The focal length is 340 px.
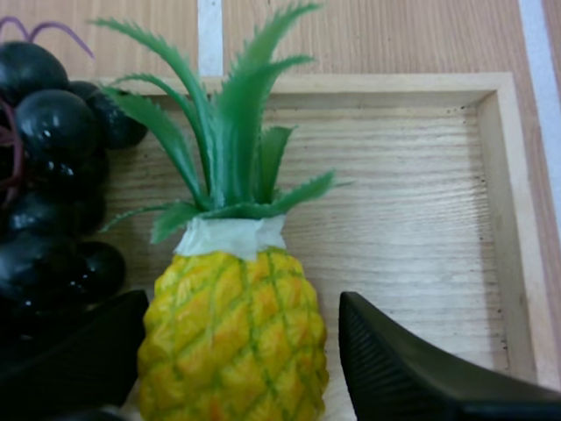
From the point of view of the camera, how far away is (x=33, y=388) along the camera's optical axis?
0.207 ft

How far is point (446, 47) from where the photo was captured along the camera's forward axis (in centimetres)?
16.9

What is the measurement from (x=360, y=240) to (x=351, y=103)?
0.060m

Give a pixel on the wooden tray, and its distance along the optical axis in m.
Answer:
(411, 211), 0.148 m

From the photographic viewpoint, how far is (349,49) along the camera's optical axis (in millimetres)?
167

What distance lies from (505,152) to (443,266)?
53 mm

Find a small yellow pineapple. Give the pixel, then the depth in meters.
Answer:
(235, 330), 0.084 meters

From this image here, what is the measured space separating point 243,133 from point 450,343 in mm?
120

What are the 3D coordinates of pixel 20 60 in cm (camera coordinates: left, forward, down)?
(7.9, 10.1, -4.6)

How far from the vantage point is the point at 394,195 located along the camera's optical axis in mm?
149

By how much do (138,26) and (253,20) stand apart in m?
0.057

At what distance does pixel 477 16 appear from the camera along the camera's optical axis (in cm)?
17.2

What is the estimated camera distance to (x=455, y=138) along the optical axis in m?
0.153

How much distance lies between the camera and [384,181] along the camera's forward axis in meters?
0.149

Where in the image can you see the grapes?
[40,175]

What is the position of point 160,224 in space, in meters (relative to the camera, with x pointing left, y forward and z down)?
(0.034, 0.094, 0.003)

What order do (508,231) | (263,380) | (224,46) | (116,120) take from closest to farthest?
(263,380)
(116,120)
(508,231)
(224,46)

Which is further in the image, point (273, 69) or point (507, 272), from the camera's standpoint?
point (507, 272)

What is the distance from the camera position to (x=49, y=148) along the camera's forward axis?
0.096 meters
